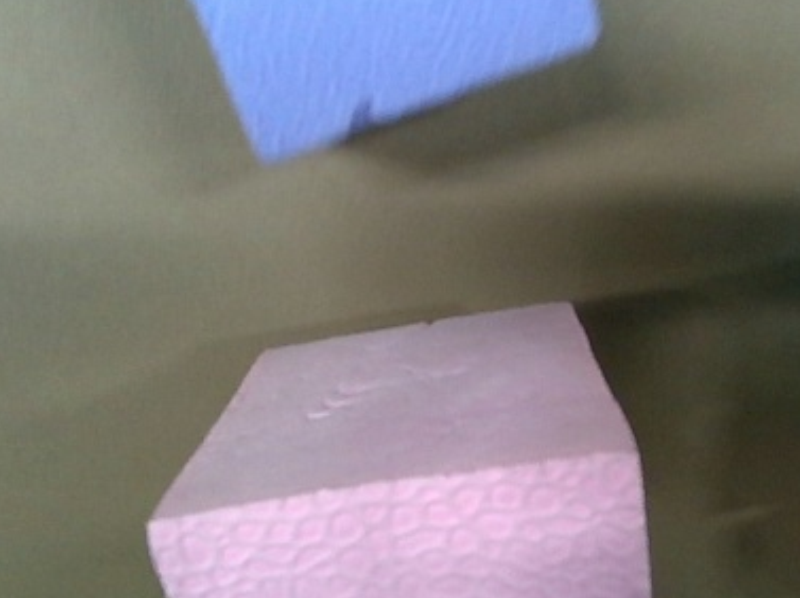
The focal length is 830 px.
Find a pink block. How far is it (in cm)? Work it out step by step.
Location: (408, 505)
Opposite edges: (148, 532), (641, 491)
Span in pixels = sqrt((641 - 148)^2 + (532 - 491)^2) = 495 px
Actual span: about 5.7 cm
Distance from the camera = focal length * actual span / span in pixels = 830 * 5.7 / 495 = 9.6 cm
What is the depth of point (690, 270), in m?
0.211
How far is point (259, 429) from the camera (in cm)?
11.6
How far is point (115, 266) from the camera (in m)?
0.186
